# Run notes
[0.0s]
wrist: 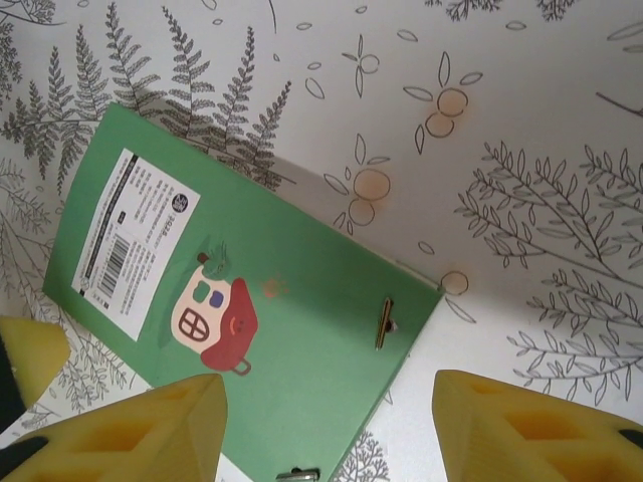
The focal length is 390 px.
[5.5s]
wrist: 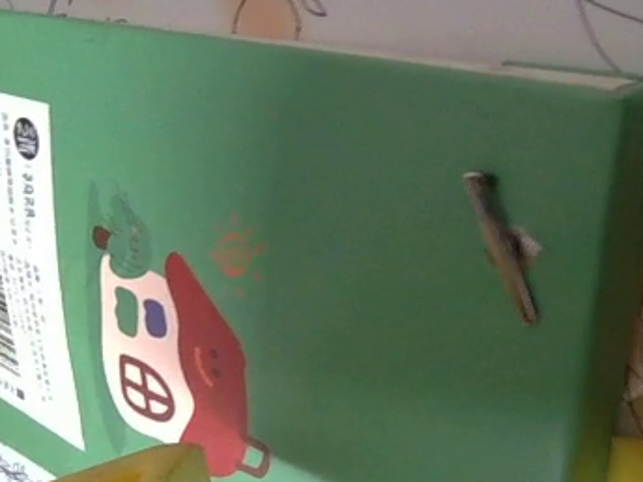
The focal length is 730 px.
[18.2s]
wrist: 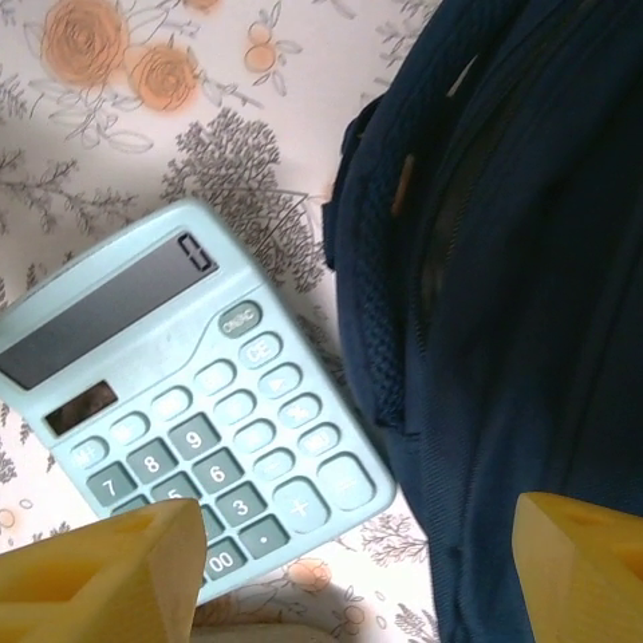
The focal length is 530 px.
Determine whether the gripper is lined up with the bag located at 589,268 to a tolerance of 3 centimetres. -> nope
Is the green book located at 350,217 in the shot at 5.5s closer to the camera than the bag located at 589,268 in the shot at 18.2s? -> yep
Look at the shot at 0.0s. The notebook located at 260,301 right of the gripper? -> nope
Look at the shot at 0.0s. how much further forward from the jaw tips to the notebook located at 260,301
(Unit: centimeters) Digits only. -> 4
